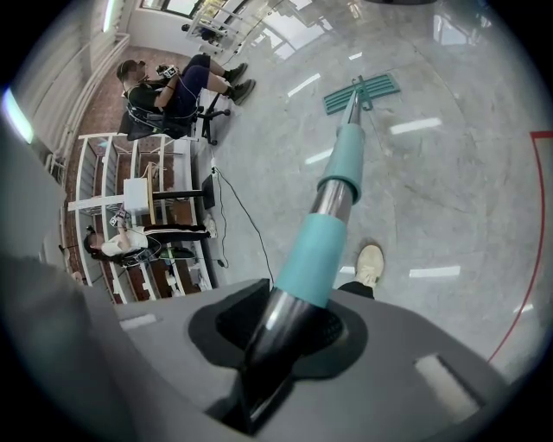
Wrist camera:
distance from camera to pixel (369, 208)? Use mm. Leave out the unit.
436
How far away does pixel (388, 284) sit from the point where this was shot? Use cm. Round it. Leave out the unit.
41
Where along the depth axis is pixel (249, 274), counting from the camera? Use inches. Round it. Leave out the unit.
42
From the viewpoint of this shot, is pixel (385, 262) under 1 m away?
yes
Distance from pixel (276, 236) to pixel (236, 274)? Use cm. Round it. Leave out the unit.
80
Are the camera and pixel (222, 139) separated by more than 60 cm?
yes
